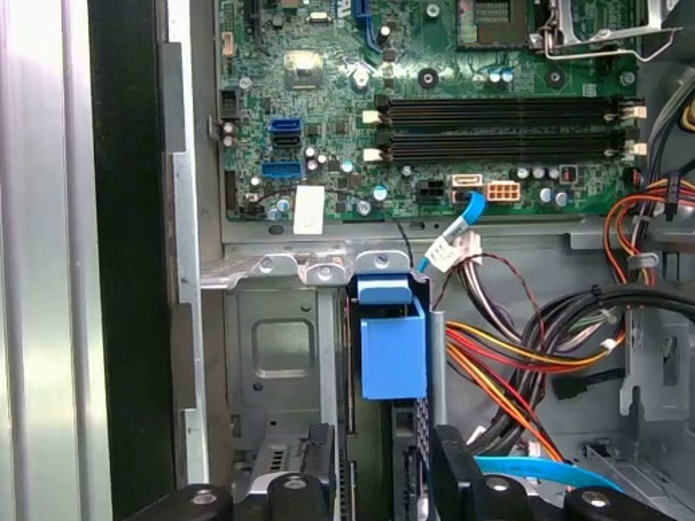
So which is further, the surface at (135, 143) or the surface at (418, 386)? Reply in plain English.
The surface at (418, 386), by depth.
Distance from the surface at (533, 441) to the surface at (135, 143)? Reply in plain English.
Somewhere around 23.3 centimetres.
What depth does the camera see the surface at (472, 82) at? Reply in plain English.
Somewhere near 30.2 centimetres.
